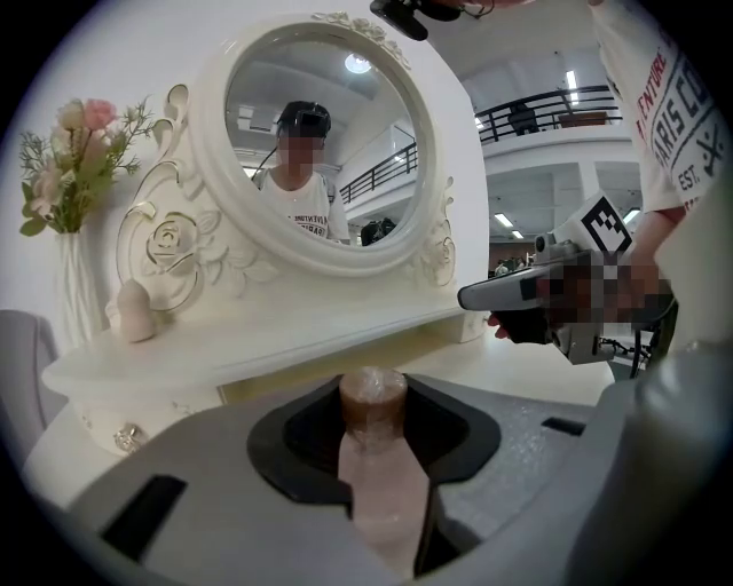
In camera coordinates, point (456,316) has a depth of 33.5 centimetres.
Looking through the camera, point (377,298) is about 32.5 centimetres away.
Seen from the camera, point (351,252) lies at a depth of 26.9 centimetres.
